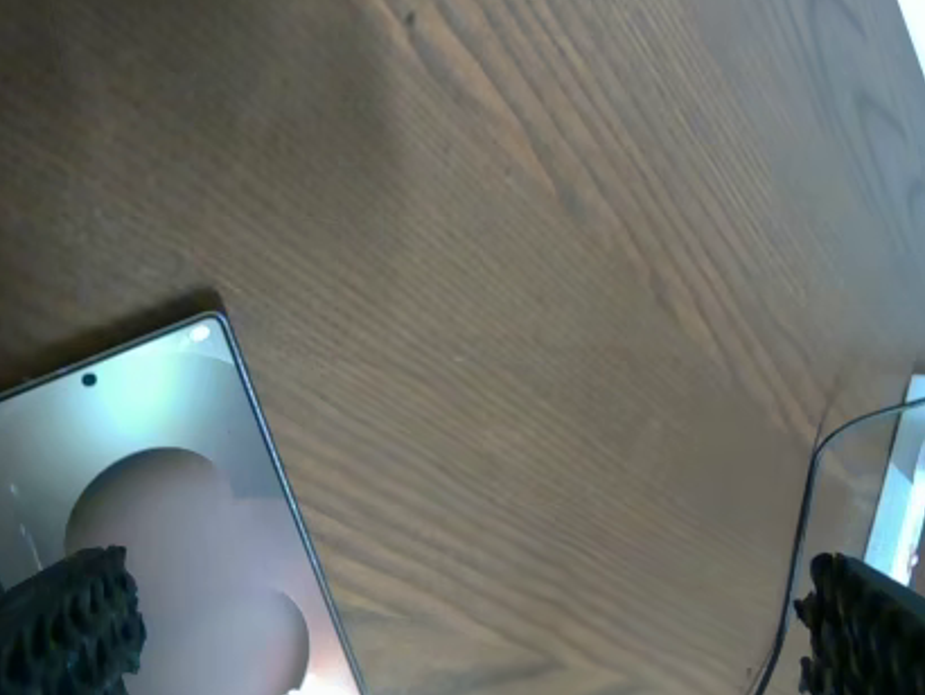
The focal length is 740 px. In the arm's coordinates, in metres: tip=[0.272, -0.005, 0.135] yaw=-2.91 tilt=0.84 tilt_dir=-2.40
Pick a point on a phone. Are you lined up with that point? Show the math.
Phone: at (118, 454)
Where the gripper would land if it went straight down: (123, 431)
Error right in the image ≈ 0.000 m
Error up in the image ≈ -0.006 m
Image right, in the arm's axes = (cos(yaw), sin(yaw)) = (cos(-2.91), sin(-2.91)) = (-0.973, -0.230)
Image up, in the arm's axes = (-sin(yaw), cos(yaw)) = (0.230, -0.973)
Move = error right × image right + error up × image up = 0.000 × (-0.973, -0.230) + (-0.006) × (0.230, -0.973) = (-0.001, 0.006) m
Goal = tip + move = (0.272, -0.005) + (-0.001, 0.006) = (0.271, 0.001) m
Distance to move = √((-0.001)² + 0.006²) = 0.006 m
Lined up (within 0.02 m)? 0.006 < 0.02, so yes
